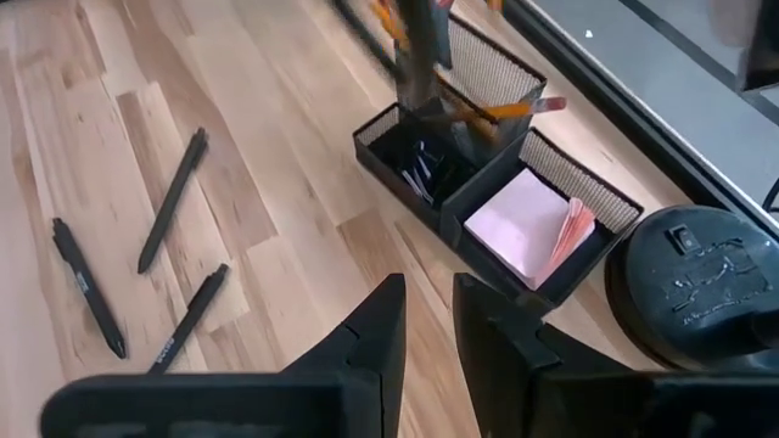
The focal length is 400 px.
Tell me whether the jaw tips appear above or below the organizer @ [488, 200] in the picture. Below.
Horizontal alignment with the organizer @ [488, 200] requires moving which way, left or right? Right.
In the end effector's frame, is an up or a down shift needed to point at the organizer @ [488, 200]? Down.
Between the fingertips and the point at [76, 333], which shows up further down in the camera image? The point at [76, 333].
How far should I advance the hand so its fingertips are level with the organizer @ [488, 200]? 223 mm.
